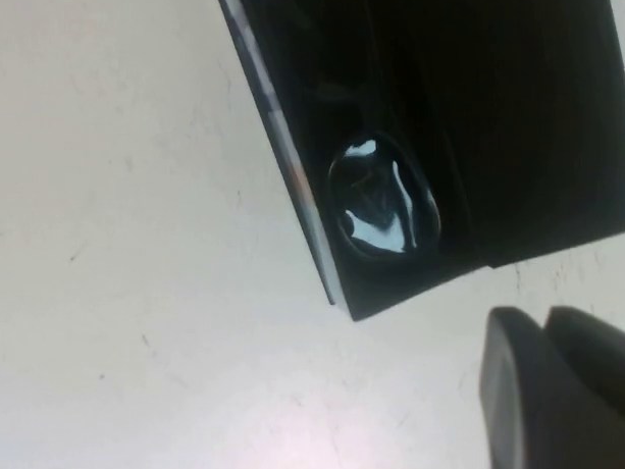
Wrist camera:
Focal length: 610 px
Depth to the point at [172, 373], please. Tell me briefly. Around 27.4 centimetres.
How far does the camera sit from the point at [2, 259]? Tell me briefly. Maybe 24.9 centimetres.
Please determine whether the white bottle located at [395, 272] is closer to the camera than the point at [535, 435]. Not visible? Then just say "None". None
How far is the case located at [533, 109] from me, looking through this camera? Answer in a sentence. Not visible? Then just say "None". The depth is 24.3 centimetres.
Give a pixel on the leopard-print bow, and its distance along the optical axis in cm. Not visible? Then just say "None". None
